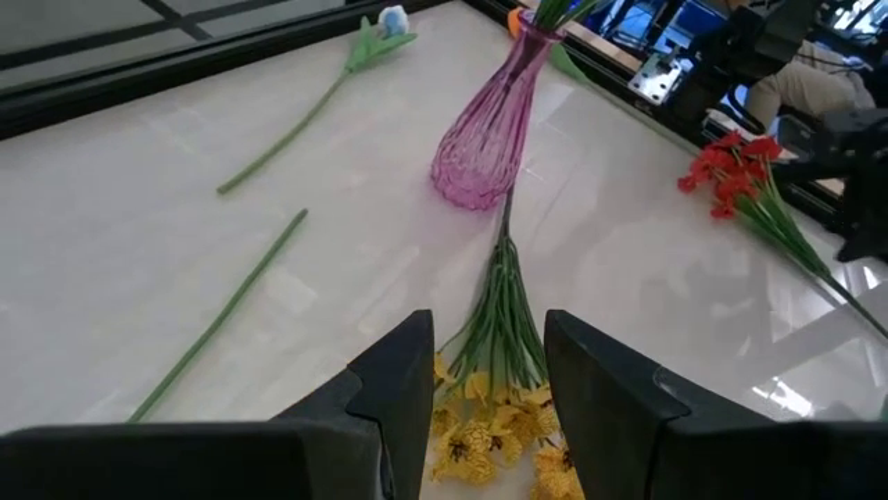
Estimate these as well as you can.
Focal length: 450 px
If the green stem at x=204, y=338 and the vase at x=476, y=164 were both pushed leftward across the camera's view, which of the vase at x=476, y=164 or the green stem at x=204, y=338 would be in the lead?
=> The green stem.
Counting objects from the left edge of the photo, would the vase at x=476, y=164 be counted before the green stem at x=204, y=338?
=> No.
